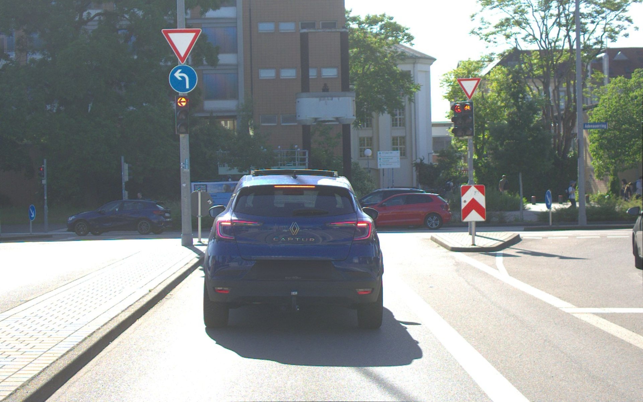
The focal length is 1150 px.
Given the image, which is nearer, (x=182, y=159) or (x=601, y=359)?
(x=601, y=359)

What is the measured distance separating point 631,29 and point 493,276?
214ft

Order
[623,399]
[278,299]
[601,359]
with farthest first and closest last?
[278,299] → [601,359] → [623,399]

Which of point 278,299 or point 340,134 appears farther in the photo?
point 340,134

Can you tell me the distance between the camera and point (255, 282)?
1077 cm

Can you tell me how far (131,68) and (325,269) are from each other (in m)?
53.3

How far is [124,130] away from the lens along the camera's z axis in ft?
203

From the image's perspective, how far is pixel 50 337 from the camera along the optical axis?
1009 cm

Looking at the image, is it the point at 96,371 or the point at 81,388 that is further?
the point at 96,371

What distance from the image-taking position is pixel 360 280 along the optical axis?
10.8 m

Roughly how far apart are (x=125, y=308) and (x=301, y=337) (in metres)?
2.39

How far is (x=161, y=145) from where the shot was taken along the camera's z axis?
65934 mm

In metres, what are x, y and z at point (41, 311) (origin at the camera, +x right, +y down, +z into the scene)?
(-2.95, 1.21, 12.19)

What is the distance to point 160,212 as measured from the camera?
152 ft

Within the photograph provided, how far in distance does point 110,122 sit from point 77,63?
144 inches

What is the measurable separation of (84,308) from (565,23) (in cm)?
6759

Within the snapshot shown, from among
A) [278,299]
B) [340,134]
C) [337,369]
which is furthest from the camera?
[340,134]

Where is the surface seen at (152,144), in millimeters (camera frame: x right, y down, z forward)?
(-9607, -2984, 66181)

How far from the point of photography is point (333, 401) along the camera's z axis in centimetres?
797

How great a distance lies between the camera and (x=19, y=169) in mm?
63269

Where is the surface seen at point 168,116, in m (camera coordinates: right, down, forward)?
(-8.30, -4.41, 63.21)

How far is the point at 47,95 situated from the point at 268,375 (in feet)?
177

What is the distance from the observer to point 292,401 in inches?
314
